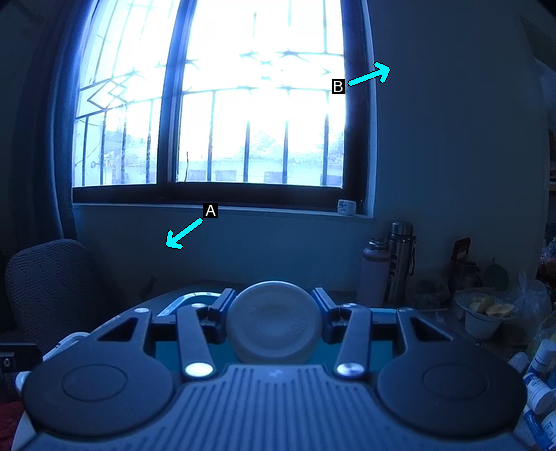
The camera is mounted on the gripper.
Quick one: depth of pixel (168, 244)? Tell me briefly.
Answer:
Somewhere near 30.5 inches.
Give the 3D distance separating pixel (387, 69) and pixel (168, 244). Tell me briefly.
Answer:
Roughly 34.2 inches in a straight line.
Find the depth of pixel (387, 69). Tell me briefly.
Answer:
Estimated at 23.4 inches.
